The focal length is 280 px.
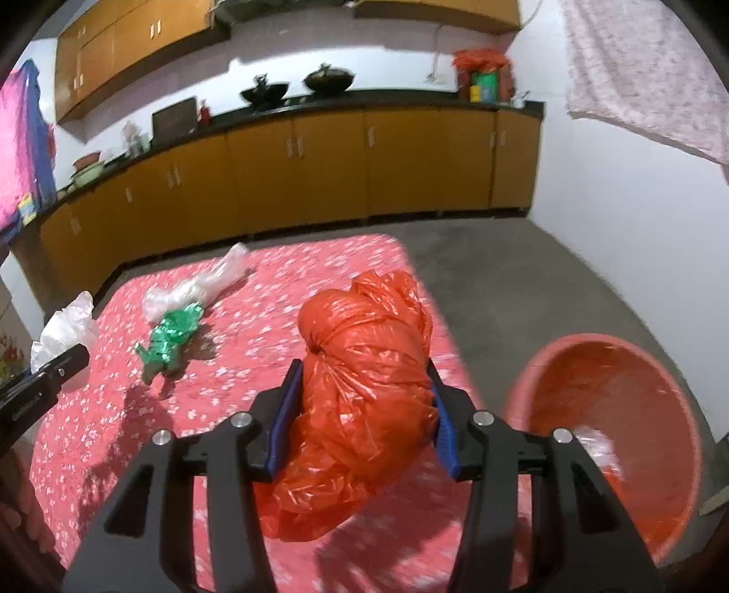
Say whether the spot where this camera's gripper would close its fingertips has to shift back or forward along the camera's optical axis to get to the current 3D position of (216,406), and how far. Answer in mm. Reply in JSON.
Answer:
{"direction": "forward", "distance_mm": 81}

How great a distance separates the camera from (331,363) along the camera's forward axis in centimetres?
9.2

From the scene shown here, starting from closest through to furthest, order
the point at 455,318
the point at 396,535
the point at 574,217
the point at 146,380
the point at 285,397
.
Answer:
the point at 285,397 < the point at 396,535 < the point at 146,380 < the point at 455,318 < the point at 574,217

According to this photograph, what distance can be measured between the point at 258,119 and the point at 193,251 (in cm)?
96.2

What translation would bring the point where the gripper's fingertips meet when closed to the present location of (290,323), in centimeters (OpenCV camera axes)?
(-8.0, -0.8, 16.5)

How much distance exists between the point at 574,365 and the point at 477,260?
1.14 metres

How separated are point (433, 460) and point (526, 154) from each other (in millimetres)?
1894

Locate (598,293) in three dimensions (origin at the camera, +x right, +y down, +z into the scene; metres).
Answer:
(1.171, -0.016, 1.024)

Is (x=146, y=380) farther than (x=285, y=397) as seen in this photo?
Yes

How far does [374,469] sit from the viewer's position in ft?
0.24

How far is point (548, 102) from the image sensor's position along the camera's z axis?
1.12 meters

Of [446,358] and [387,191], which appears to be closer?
[446,358]

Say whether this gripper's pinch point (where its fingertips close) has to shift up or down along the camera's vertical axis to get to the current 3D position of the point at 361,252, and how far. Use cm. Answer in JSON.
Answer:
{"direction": "up", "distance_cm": 10.0}

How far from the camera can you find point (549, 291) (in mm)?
1078

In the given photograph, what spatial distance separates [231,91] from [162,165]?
74.9 centimetres

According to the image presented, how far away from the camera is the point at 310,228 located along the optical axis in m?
1.68

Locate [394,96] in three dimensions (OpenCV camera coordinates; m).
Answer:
(0.220, -1.394, 1.575)

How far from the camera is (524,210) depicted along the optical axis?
1719 millimetres

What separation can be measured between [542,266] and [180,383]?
1.52 meters

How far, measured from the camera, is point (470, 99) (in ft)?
4.90

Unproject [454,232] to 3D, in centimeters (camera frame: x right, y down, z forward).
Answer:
(53.1, -37.9, 155.0)

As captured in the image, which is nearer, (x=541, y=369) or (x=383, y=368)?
(x=383, y=368)

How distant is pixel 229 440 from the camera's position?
6.2cm

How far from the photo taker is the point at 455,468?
0.06 metres

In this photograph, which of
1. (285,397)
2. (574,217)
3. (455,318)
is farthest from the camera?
(574,217)

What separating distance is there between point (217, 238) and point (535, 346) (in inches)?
69.25

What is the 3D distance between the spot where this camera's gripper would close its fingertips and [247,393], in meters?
0.15
